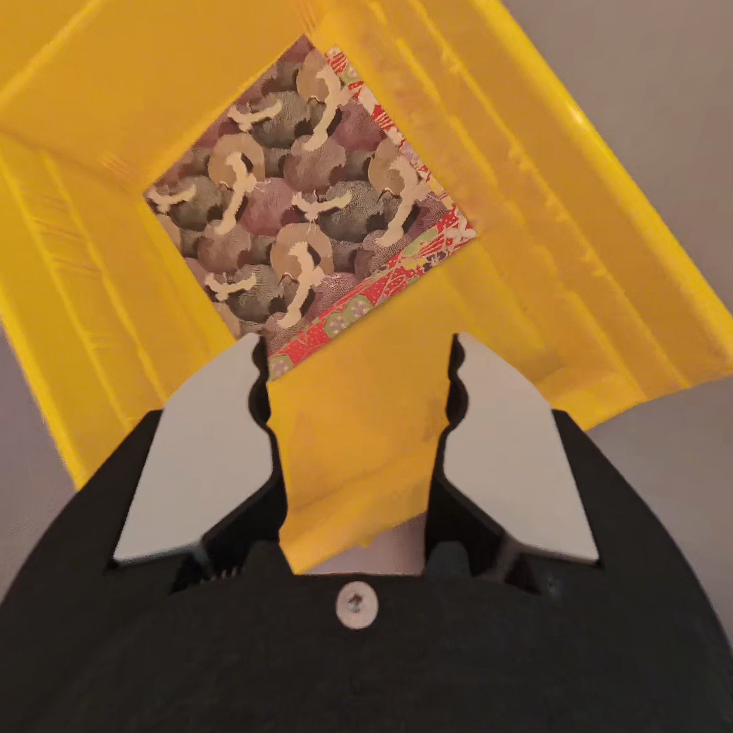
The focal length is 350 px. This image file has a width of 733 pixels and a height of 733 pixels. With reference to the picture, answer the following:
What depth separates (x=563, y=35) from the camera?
0.626 ft

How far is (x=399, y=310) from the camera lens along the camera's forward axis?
0.693 feet

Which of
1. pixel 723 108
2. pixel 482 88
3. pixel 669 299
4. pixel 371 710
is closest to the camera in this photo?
pixel 371 710

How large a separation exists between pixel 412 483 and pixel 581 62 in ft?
0.792

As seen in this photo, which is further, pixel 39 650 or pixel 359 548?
pixel 359 548

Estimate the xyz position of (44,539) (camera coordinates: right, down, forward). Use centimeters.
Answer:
(-5.6, 3.0, 6.0)

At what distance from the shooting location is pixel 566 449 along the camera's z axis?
0.079 m

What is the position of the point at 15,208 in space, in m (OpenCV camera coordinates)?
(-0.174, -0.078, 0.170)

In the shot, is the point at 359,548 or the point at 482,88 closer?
the point at 482,88

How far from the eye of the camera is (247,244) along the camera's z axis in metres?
0.229

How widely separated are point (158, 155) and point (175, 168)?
0.056ft

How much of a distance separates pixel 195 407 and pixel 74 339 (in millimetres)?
121

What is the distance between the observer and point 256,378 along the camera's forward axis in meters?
0.099

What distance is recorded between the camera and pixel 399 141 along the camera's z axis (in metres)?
0.209

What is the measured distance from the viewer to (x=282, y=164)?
0.732 ft

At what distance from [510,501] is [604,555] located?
0.016m

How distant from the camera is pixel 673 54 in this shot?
18.0 cm

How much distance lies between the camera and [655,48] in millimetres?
182

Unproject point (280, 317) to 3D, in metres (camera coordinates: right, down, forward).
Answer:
(-0.056, -0.032, 0.225)

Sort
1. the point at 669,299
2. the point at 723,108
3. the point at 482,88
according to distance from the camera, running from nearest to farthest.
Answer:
1. the point at 669,299
2. the point at 482,88
3. the point at 723,108

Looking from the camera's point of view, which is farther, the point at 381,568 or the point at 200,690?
the point at 381,568

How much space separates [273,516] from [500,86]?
0.144 meters

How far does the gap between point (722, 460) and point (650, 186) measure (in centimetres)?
14.4
